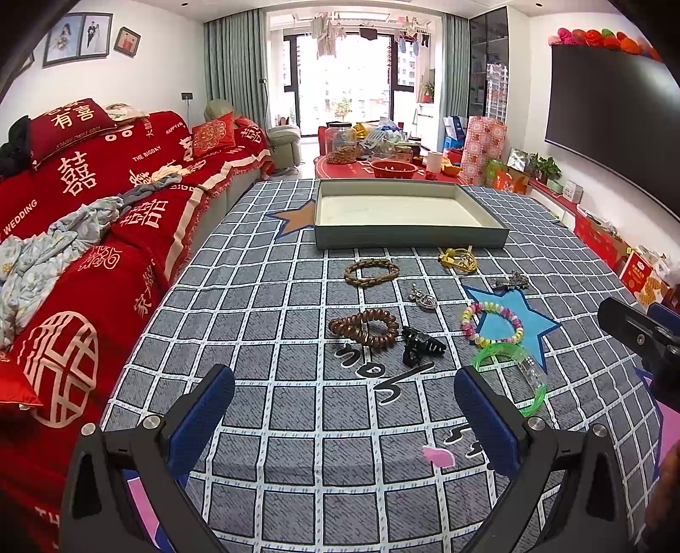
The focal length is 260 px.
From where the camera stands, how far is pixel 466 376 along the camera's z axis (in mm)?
92

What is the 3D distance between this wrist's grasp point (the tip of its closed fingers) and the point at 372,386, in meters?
0.076

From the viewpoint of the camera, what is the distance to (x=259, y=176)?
7.026 ft

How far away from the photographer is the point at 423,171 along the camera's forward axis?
3.620 feet

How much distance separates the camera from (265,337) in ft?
0.758

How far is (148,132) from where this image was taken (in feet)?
3.963

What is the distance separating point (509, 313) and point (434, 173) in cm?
94.7

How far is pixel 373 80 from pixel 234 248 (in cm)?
481.6

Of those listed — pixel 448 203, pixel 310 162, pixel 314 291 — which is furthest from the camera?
pixel 310 162

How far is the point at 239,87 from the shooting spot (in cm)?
236.4

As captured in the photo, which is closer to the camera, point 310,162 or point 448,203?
point 448,203

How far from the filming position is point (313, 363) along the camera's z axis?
0.210 m

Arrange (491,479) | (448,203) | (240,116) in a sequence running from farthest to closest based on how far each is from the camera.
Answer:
(240,116)
(448,203)
(491,479)

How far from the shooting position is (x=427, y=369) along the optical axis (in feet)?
0.663

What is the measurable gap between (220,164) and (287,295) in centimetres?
149.9

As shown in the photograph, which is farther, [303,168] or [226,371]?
[303,168]

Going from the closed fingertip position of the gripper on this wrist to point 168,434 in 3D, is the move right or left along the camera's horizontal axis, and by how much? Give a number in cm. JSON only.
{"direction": "left", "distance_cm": 5.2}

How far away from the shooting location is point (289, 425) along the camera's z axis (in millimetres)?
168

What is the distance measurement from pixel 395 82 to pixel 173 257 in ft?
15.571

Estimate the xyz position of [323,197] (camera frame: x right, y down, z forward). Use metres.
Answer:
(-0.039, -0.184, 0.491)

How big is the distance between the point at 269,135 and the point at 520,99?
2599mm

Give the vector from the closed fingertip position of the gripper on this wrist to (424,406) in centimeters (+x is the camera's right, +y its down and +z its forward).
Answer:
(6.1, 5.1, 4.6)

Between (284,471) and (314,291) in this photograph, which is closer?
(284,471)

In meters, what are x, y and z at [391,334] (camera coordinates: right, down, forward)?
(0.042, 0.037, 0.222)

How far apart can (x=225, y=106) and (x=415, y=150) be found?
2122mm

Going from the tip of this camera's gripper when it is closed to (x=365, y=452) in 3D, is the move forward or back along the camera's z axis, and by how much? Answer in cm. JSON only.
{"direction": "forward", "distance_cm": 2.1}

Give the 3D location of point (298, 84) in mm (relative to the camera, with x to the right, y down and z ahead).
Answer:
(-771, -3601, 3484)
